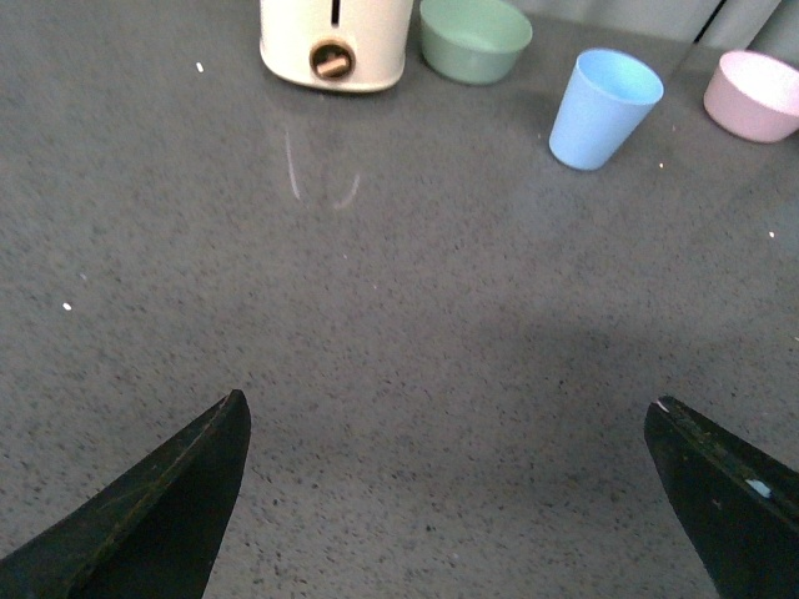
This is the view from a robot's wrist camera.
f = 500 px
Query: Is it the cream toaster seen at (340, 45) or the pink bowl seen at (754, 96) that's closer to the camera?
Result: cream toaster
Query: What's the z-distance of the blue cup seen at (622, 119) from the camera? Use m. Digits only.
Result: 0.411
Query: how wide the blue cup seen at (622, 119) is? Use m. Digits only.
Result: 0.066
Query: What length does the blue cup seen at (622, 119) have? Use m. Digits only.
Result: 0.104
